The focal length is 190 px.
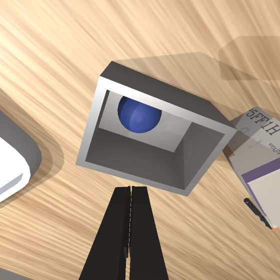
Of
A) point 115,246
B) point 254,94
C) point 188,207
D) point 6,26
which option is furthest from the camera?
point 188,207

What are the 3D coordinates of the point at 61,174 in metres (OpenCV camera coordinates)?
(-0.100, 0.044, 0.236)

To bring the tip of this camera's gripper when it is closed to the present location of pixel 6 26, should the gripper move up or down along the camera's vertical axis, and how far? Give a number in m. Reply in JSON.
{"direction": "up", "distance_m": 0.117}

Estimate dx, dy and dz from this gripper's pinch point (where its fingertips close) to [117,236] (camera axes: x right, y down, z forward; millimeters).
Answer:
(-3, 7, -27)

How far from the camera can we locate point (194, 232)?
0.992 feet

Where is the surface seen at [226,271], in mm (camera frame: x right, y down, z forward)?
(175, 265, 373)

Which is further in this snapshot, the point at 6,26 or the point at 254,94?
the point at 254,94

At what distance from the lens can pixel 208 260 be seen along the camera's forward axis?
0.349 metres

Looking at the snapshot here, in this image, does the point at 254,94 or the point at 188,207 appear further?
the point at 188,207

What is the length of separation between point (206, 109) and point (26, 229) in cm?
32.3

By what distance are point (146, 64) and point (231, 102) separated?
9.4 cm

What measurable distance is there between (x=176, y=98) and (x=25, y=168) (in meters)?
0.170

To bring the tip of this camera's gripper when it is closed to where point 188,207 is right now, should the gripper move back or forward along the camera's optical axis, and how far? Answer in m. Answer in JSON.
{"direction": "forward", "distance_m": 0.187}

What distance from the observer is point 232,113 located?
0.638 feet

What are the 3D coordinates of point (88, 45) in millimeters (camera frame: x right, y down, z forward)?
(-45, -82, 160)

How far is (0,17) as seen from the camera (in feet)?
0.489

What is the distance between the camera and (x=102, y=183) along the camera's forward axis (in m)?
0.245

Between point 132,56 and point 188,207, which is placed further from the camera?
point 188,207

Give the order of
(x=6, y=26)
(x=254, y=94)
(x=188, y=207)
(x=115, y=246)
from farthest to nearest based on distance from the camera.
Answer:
(x=188, y=207) > (x=254, y=94) > (x=6, y=26) > (x=115, y=246)

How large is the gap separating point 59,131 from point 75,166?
0.050 meters

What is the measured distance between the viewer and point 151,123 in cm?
15.5

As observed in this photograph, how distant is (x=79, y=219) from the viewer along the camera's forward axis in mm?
283

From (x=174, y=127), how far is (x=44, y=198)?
0.204 m

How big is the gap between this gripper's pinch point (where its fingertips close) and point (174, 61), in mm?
131

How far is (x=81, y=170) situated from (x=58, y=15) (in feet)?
0.531

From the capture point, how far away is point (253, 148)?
0.509 feet

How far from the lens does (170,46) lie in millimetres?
161
